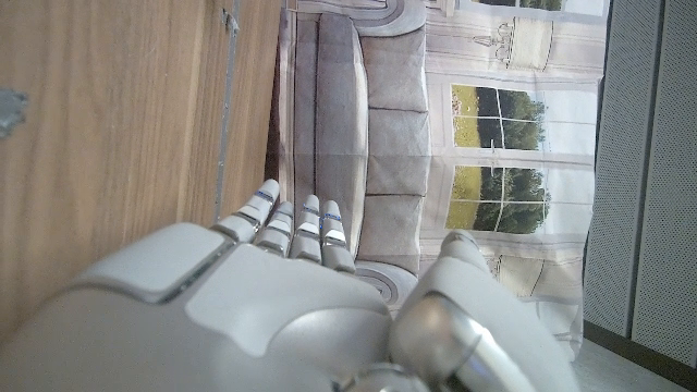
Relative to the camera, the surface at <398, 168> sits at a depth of 22.6 inches.
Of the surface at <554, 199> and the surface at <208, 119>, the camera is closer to the surface at <208, 119>.
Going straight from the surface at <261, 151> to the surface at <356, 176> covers 8.4 inches.
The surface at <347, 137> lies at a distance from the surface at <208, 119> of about 13.2 inches.
